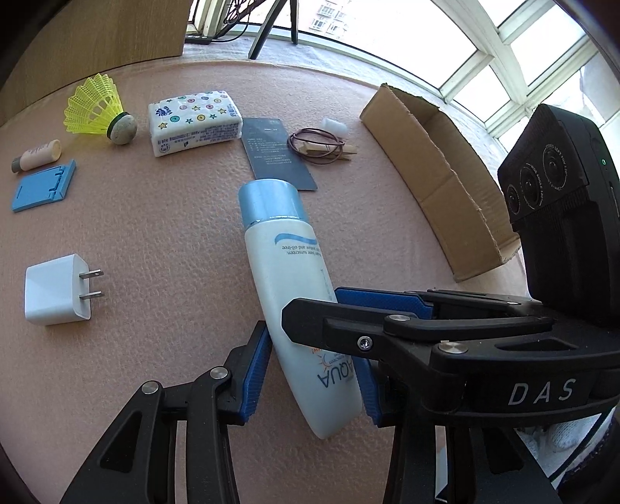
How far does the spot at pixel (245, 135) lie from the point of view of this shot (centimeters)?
About 18.6 centimeters.

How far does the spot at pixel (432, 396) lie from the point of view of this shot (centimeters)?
About 4.0 centimeters.

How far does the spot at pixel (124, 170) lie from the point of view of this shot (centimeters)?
About 13.2 centimeters.

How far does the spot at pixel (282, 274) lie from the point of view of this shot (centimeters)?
About 11.0 centimeters.

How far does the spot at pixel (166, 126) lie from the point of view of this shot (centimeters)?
About 12.9 centimeters.

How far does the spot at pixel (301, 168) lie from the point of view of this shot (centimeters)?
About 19.7 centimeters.

